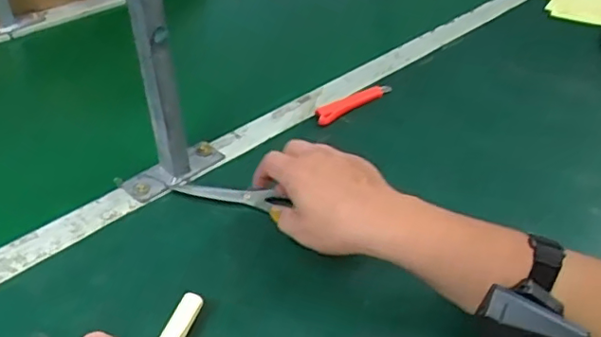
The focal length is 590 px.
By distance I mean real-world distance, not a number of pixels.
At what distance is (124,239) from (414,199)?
26.7 centimetres

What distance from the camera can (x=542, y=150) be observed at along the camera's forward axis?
0.704 metres

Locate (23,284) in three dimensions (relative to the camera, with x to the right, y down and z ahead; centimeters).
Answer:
(-23.5, 9.9, 50.0)

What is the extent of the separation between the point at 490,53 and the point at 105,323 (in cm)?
67.7

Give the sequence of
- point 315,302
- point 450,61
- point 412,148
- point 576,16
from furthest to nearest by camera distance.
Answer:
point 576,16
point 450,61
point 412,148
point 315,302

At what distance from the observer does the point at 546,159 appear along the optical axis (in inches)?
27.29

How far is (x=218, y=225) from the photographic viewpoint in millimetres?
574

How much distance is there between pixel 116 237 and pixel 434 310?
29.4 centimetres

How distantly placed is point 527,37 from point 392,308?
0.624 m

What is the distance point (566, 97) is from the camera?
796mm

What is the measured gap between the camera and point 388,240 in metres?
0.456

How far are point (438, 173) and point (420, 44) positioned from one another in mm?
282

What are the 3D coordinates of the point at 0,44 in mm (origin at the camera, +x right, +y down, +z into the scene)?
(-439, -181, 861)

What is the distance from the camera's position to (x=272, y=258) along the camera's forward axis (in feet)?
1.782

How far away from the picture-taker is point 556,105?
78.1 centimetres

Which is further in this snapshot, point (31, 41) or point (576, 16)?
point (576, 16)

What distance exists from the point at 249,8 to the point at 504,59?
0.720 metres

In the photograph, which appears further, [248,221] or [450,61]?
[450,61]

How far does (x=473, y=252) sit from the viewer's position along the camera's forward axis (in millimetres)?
451

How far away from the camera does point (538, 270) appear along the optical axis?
1.424 feet

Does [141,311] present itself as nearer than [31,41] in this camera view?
Yes

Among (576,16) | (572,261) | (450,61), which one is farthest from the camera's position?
(576,16)

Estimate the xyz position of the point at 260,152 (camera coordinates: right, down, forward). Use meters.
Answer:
(-0.046, -0.018, 0.673)
